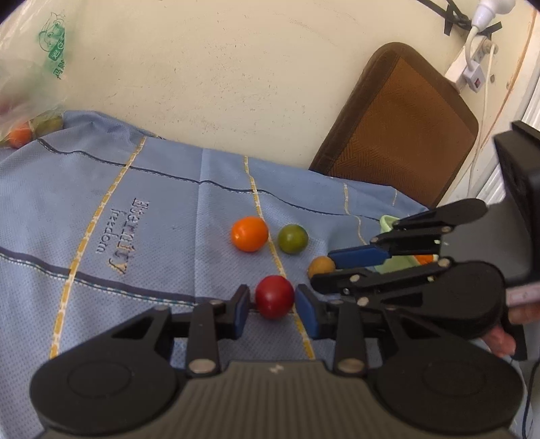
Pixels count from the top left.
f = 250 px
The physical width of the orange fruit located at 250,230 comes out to 31 millimeters.
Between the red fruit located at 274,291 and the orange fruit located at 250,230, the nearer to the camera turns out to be the red fruit.
